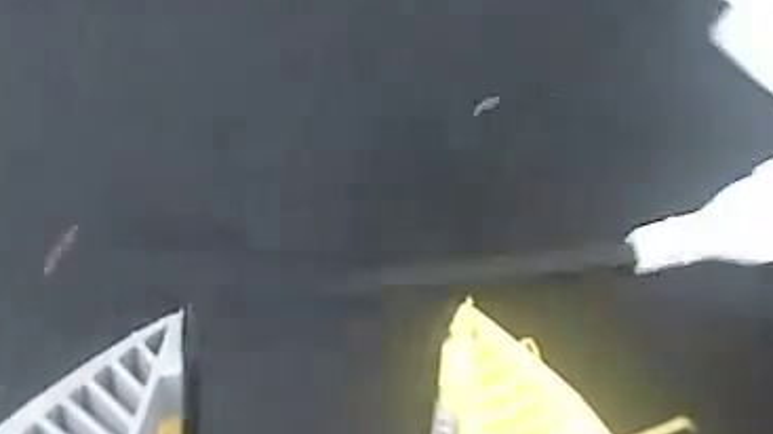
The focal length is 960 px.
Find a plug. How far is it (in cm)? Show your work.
Position in the image: (765, 218)
Endpoints: (748, 175), (753, 263)
Apparent size = sqrt((753 - 748)**2 + (263 - 175)**2) = 88 px
Physical size ~ 2.1 cm
Depth = focal length * physical size / apparent size = 960 * 2.1 / 88 = 22.9 cm
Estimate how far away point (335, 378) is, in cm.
20.7
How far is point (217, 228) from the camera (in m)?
0.212
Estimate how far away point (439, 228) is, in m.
0.214
